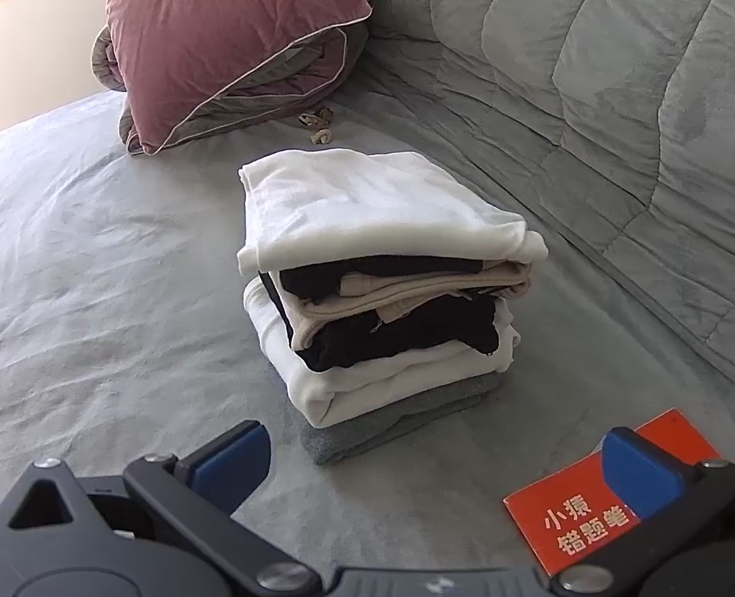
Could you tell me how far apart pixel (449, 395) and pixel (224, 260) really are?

31.6 centimetres

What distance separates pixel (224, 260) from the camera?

56.8 centimetres

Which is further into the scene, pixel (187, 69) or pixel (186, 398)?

Pixel (187, 69)

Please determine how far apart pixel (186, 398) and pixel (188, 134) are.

61.5 centimetres

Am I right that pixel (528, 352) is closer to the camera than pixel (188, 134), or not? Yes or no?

Yes

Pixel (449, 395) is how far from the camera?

37.5 centimetres

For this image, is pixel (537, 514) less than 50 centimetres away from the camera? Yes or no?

Yes

